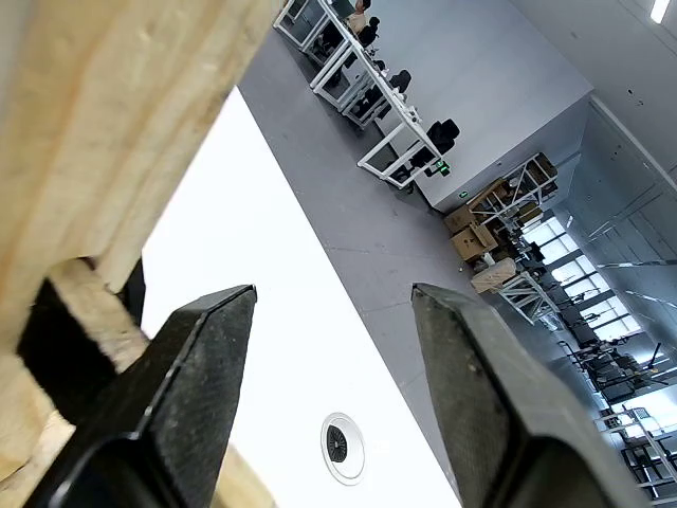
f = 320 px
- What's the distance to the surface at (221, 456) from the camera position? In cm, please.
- Depth: 7.7 cm.
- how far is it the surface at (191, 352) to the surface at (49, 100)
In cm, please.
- I get 4.5 cm.
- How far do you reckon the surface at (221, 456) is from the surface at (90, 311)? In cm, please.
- approx 4.4 cm
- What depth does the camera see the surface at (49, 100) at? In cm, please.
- The depth is 4.0 cm.
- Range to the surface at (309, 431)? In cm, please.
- Close to 26.5 cm.
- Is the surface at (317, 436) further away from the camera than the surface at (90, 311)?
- yes
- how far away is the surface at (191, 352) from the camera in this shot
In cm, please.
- It's roughly 6.3 cm from the lens.
